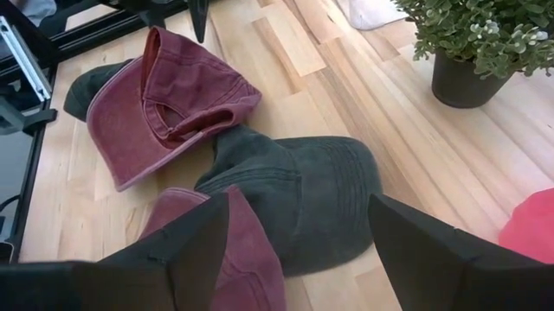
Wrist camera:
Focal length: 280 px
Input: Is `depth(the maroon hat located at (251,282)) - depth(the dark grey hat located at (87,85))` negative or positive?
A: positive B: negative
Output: B
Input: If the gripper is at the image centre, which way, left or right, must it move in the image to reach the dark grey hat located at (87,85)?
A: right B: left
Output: B
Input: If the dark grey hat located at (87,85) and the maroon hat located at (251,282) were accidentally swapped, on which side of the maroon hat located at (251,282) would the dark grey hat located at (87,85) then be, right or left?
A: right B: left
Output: A
